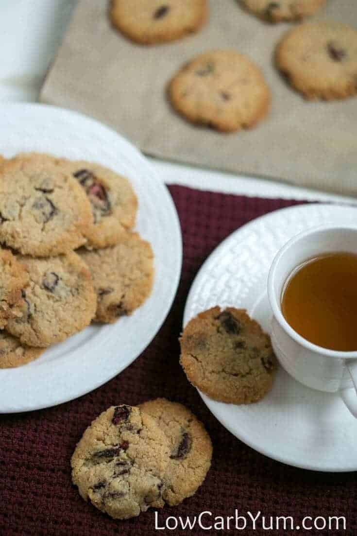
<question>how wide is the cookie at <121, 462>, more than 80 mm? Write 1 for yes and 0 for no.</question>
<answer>0</answer>
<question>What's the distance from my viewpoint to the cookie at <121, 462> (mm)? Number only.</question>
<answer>496</answer>
